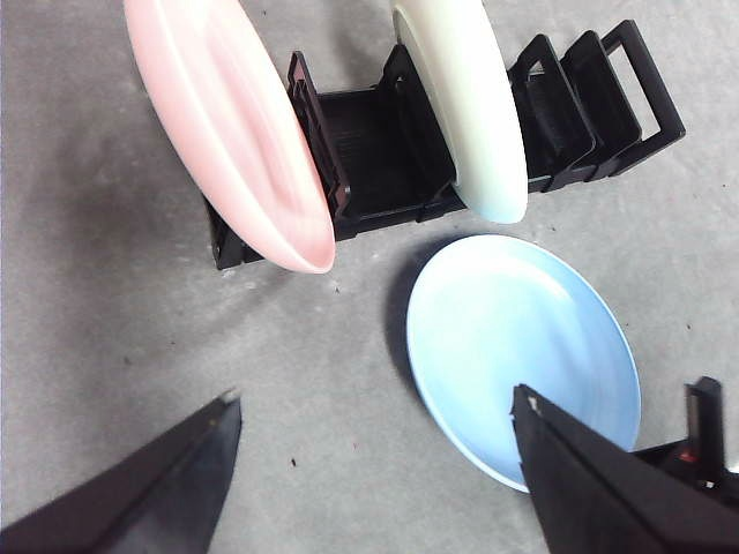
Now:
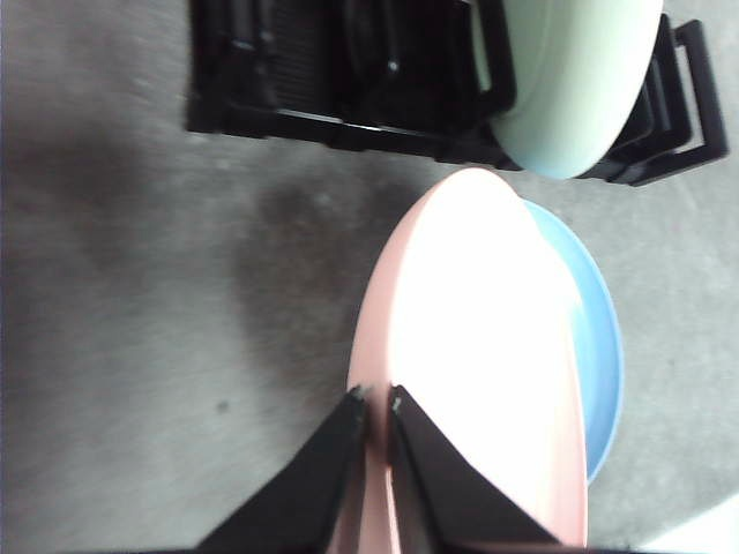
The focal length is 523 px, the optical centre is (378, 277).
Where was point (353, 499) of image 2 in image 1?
on the gripper
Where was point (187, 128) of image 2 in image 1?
[218, 268]
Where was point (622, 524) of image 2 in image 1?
hidden
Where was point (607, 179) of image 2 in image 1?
[584, 180]
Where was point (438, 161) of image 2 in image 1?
[419, 222]
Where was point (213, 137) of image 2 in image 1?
[239, 268]
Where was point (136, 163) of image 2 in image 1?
[191, 306]
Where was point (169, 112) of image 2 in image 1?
[204, 261]
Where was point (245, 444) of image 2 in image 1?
[315, 488]
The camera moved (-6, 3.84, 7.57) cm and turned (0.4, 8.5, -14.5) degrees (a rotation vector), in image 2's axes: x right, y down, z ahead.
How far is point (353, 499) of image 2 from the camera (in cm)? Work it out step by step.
Same point in image 1: it moves with the camera, so can't triangulate
Estimated depth ~ 9.7 cm
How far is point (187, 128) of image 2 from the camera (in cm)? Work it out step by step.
Same point in image 1: (218, 268)
Lens distortion: small
With the camera's turn undone = (218, 268) rotated by (-0.4, -8.5, 14.5) degrees = (137, 219)
Parallax in y = 219 - 128 = 91 px
Pixels from centre = 219 - 277 = -58 px
Depth = (focal length * move down - pixels from centre * move ahead) / parallax = (523 * 3.84 - (-58) * 7.57) / 91 = (2008.32 - (-439.06)) / 91 = 2447.38 / 91 = 26.9 cm
